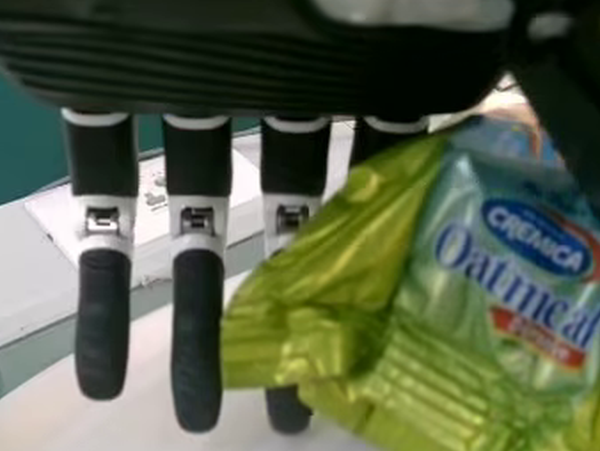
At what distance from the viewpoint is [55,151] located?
47.7cm

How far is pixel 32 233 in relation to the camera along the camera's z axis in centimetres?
40.5

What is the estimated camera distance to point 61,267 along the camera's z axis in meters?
0.387

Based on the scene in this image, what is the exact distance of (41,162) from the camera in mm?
469

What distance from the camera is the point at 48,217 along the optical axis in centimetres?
41.5
